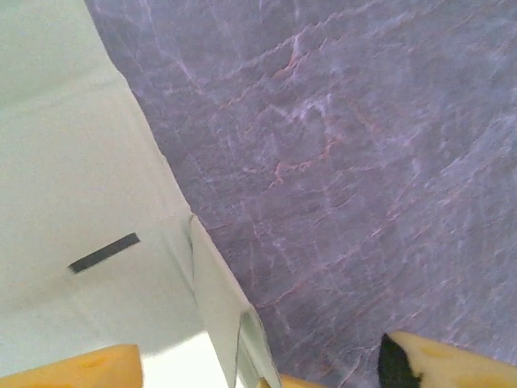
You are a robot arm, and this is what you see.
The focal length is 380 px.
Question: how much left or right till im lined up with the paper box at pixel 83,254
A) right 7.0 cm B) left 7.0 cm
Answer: B

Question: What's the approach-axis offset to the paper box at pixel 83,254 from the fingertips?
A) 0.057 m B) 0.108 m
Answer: A

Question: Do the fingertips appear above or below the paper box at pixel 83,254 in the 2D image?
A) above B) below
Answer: B

